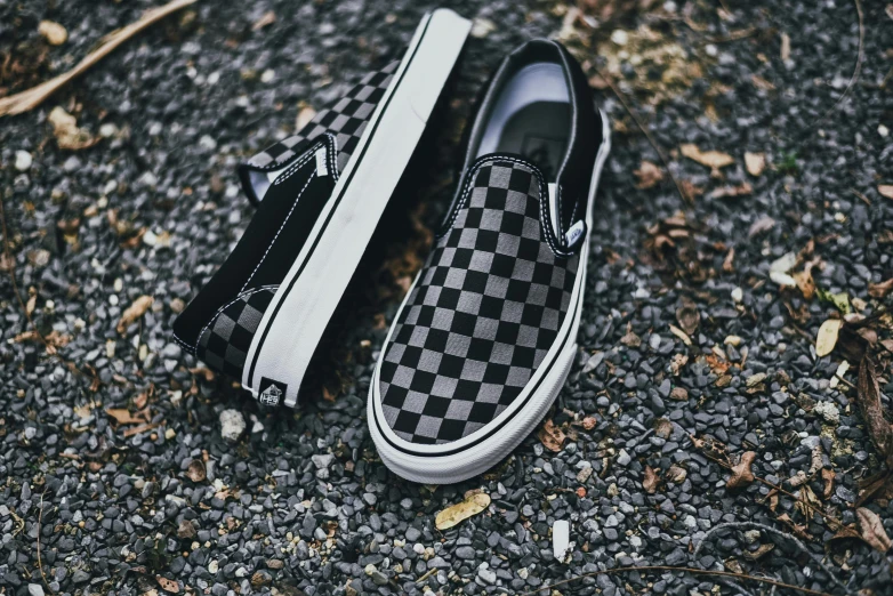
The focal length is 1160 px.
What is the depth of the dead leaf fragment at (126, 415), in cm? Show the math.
Edge pixels: (106, 413), (149, 413)
Physical size across the view ≈ 2.4 cm
Apparent size = 149 - 106 = 43 px
Distance = focal length × physical size / apparent size = 1160 × 2.4 / 43 = 64.7 cm
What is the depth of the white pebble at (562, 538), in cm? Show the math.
Edge pixels: (560, 519), (560, 561)
Physical size across the view ≈ 2.1 cm
Apparent size = 561 - 519 = 42 px
Distance = focal length × physical size / apparent size = 1160 × 2.1 / 42 = 58.0 cm
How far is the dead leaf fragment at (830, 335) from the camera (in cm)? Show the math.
Edge pixels: (832, 319), (821, 357)
Physical size across the view ≈ 2.2 cm
Apparent size = √((832 - 821)² + (357 - 319)²) = 40 px
Distance = focal length × physical size / apparent size = 1160 × 2.2 / 40 = 63.8 cm
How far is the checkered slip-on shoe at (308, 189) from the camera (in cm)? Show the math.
Edge pixels: (440, 10), (255, 399)
Physical size across the view ≈ 22.9 cm
Apparent size = √((440 - 255)² + (399 - 10)²) = 431 px
Distance = focal length × physical size / apparent size = 1160 × 22.9 / 431 = 61.6 cm
